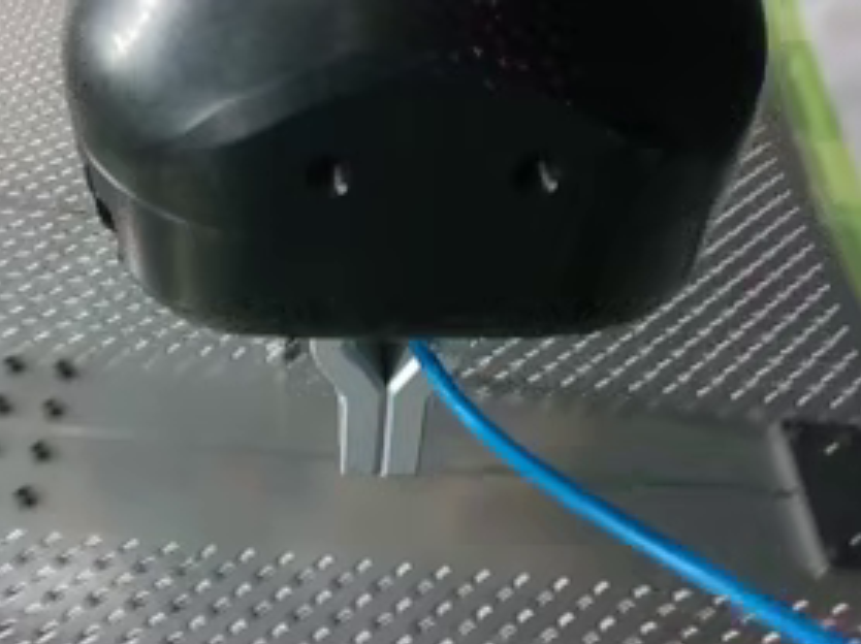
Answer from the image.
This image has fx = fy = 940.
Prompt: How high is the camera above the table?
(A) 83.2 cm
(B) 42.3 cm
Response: (B)

